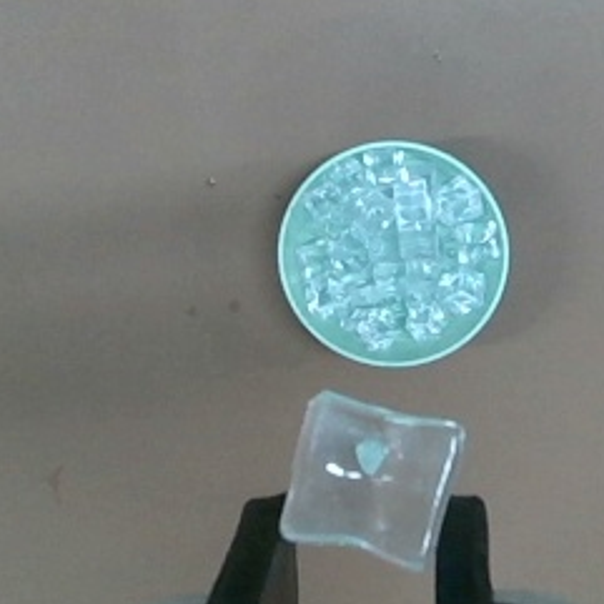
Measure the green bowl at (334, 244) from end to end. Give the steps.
Physical size: about 13.6 cm
Opposite edges: (279, 254), (510, 254)
Apparent size = 510 - 279 = 231 px
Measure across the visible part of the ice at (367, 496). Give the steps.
Physical size: about 2.3 cm
Opposite edges: (356, 546), (388, 412)
Apparent size = sqrt((388 - 356)^2 + (546 - 412)^2) = 138 px
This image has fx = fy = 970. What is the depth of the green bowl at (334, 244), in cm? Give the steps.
Depth = focal length * physical size / apparent size = 970 * 13.6 / 231 = 57.1 cm
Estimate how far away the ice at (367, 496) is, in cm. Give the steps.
Depth = focal length * physical size / apparent size = 970 * 2.3 / 138 = 16.2 cm
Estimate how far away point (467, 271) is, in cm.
57.9
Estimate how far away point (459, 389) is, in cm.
63.4
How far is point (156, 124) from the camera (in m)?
0.607
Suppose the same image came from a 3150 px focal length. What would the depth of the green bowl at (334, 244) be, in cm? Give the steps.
Depth = focal length * physical size / apparent size = 3150 * 13.6 / 231 = 185.5 cm
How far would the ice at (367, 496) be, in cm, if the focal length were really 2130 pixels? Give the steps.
Depth = focal length * physical size / apparent size = 2130 * 2.3 / 138 = 35.5 cm
